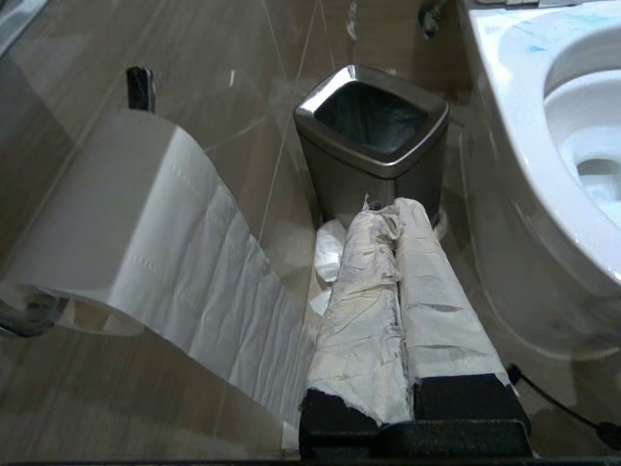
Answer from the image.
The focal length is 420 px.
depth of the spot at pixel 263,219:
0.605 meters
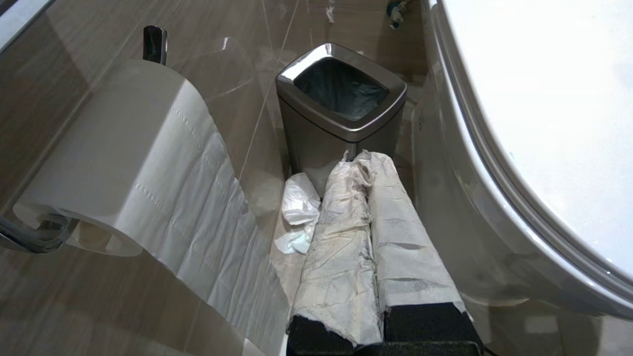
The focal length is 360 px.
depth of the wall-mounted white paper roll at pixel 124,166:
0.183 meters
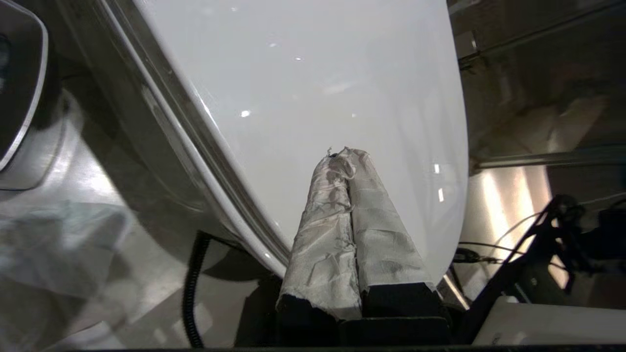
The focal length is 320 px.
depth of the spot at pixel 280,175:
0.267 meters
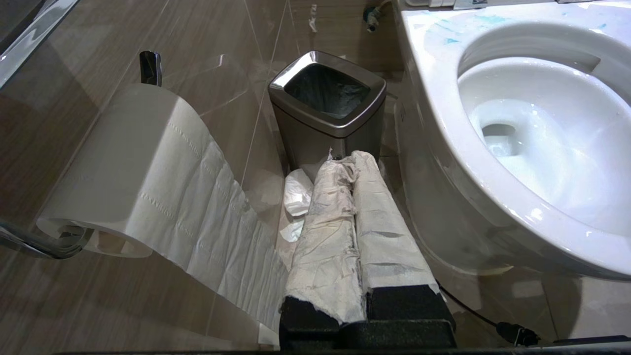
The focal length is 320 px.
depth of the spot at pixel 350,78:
0.693 meters
